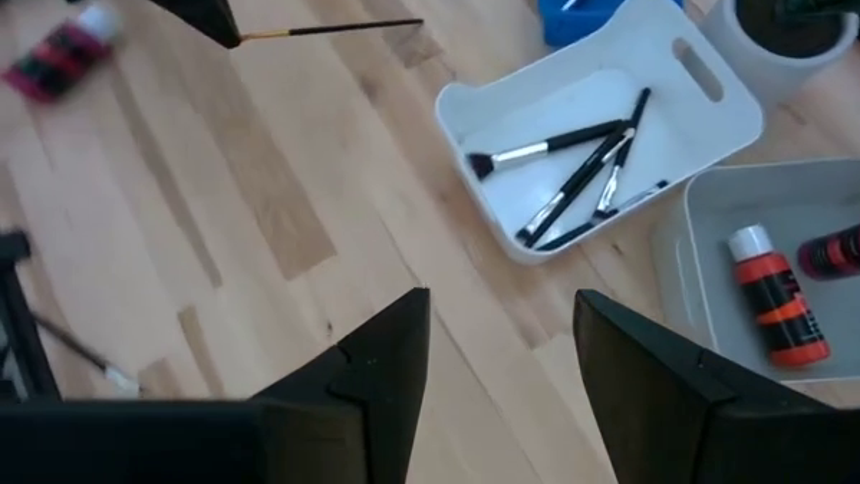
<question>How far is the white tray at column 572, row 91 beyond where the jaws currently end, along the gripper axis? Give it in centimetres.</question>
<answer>33cm.</answer>
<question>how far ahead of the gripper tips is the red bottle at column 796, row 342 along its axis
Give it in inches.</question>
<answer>7in.</answer>
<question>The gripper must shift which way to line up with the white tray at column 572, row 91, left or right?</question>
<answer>Right.</answer>
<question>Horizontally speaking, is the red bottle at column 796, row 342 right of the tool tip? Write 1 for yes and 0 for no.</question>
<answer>1</answer>
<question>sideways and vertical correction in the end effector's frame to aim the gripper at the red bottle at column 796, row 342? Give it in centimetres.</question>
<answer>Right 22cm, down 13cm.</answer>
